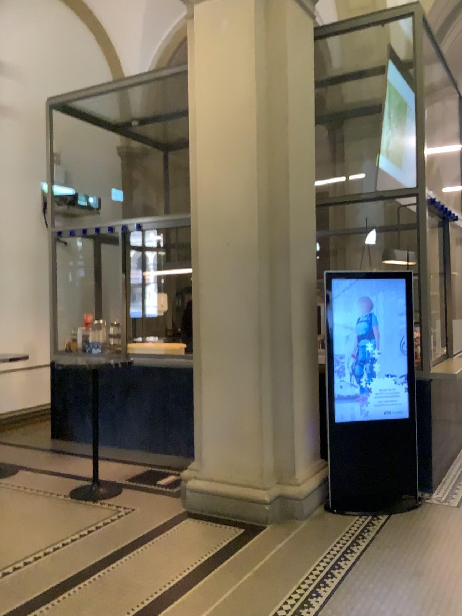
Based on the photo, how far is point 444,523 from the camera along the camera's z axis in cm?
405

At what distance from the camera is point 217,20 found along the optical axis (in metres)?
4.39

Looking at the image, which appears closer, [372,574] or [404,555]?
[372,574]

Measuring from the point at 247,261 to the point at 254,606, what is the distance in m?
2.29

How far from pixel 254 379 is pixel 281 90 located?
220 cm

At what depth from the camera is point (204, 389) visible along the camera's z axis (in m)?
4.53

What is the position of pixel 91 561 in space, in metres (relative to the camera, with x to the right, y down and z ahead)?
(-0.86, 1.56, 3.58)

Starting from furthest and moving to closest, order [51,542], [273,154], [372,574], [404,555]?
[273,154], [51,542], [404,555], [372,574]

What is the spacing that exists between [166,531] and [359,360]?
75.2 inches

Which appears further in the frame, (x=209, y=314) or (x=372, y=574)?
(x=209, y=314)

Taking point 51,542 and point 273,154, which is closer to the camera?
point 51,542

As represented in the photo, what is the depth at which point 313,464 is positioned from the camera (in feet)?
15.4

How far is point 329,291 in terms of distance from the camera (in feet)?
14.7

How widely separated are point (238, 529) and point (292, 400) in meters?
0.99

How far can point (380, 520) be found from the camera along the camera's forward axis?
416 cm

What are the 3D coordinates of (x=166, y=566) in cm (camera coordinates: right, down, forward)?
(-39, 156, 351)

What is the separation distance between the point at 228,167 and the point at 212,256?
69 cm

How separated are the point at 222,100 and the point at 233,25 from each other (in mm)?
562

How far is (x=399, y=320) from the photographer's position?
15.0 feet

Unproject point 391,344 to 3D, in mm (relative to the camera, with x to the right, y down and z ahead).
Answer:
(1276, 289, 4569)

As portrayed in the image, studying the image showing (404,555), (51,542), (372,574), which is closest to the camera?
(372,574)

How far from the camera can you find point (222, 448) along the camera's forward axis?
175 inches

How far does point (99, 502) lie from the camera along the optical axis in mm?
4557
